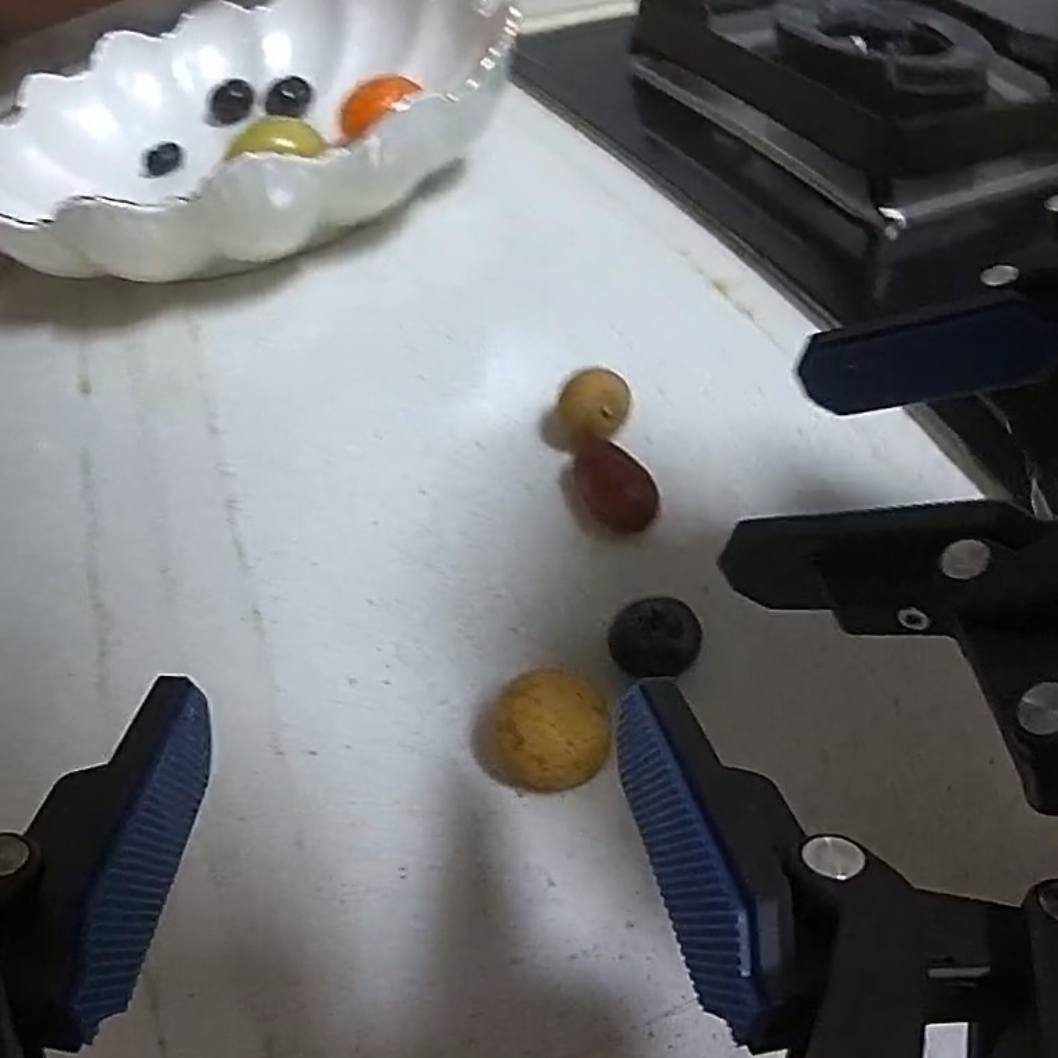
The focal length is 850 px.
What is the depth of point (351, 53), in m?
0.458
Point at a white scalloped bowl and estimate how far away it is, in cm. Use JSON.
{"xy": [50, 225], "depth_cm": 28.9}
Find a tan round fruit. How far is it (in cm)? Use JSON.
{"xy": [548, 717], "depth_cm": 17.3}
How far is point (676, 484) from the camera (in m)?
0.236
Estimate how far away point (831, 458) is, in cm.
23.1
